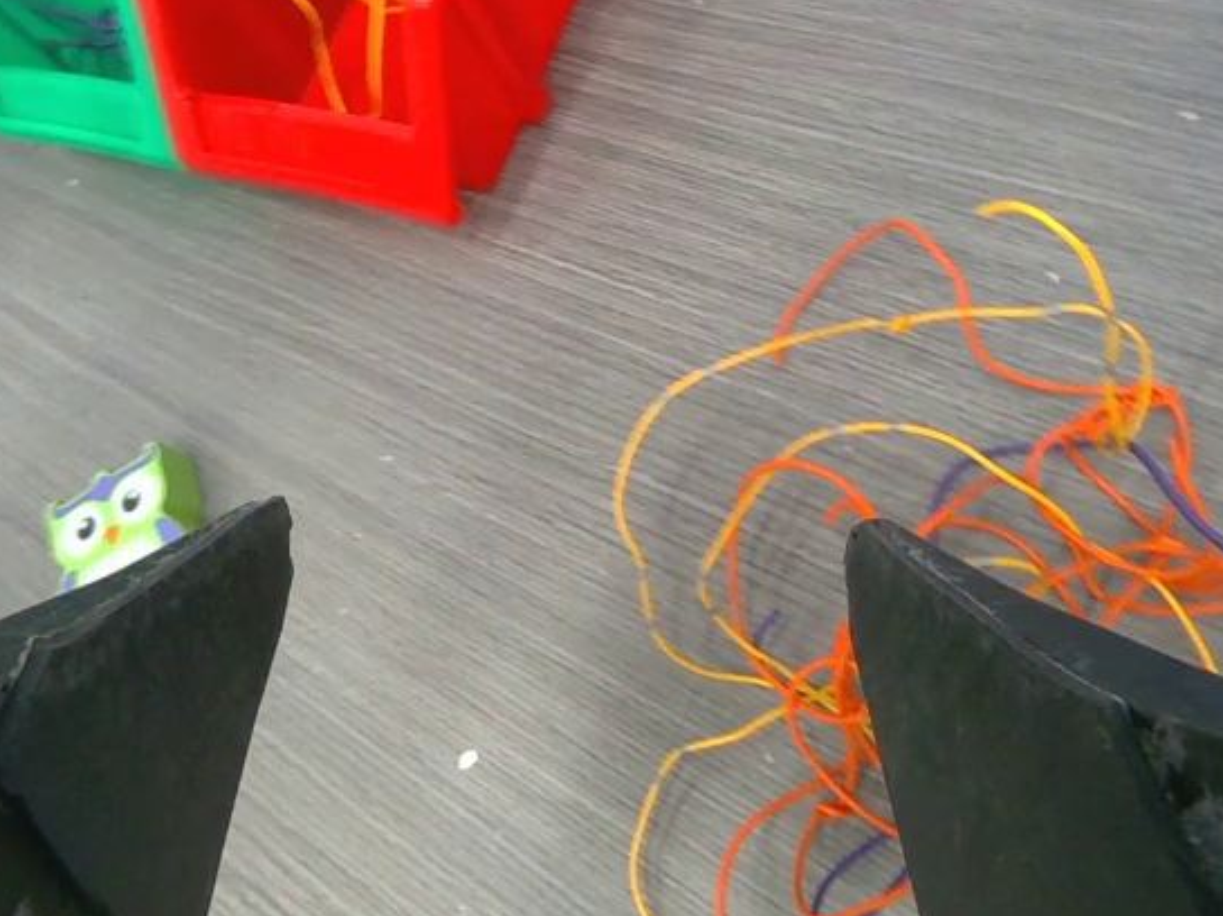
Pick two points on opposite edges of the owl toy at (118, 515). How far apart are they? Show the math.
True size ~ 5.3 cm
Opposite edges: (53, 552), (197, 472)
Apparent size = sqrt((197 - 53)**2 + (552 - 472)**2) = 165 px
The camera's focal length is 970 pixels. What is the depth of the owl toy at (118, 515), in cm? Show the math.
Depth = focal length * true size / apparent size = 970 * 5.3 / 165 = 31.2 cm
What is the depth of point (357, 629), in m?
0.292
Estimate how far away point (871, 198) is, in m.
0.282
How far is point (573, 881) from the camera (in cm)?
24.6
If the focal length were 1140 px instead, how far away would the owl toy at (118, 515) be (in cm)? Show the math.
Depth = focal length * true size / apparent size = 1140 * 5.3 / 165 = 36.6 cm
